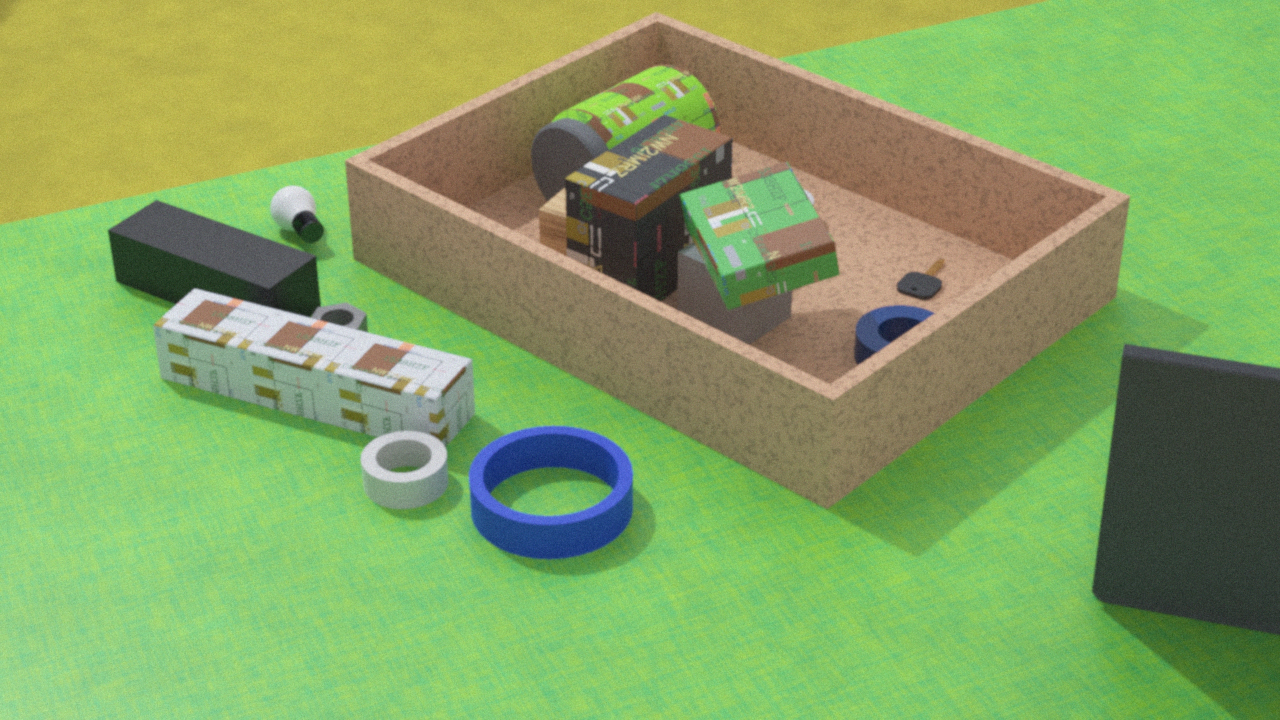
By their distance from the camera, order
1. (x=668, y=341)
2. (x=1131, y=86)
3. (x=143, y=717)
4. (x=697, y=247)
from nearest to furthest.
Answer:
(x=143, y=717)
(x=668, y=341)
(x=697, y=247)
(x=1131, y=86)

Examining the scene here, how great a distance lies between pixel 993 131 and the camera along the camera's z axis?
160.4 centimetres

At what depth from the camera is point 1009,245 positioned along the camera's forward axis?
4.745 ft

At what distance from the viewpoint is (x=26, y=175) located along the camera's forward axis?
109.99 inches

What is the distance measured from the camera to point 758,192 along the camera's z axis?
135.2cm

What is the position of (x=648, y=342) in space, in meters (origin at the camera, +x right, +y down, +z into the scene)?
(0.005, -0.010, 1.280)

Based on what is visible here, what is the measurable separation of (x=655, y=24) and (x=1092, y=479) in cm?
51.7

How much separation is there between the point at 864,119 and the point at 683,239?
0.569 feet

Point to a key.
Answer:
[921, 283]

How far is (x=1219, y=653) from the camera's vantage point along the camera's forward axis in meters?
1.133

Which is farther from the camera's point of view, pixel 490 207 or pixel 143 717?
pixel 490 207

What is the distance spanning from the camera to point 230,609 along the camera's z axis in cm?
116.3

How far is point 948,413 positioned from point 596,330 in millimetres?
215

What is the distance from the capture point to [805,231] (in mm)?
1314

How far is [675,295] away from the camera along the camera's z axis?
55.66 inches

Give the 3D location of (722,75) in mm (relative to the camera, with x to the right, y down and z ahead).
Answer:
(59, -203, 1564)

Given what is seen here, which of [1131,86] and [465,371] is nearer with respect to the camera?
[465,371]

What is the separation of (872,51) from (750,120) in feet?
0.638

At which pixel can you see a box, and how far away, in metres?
[642, 202], 1.346 metres
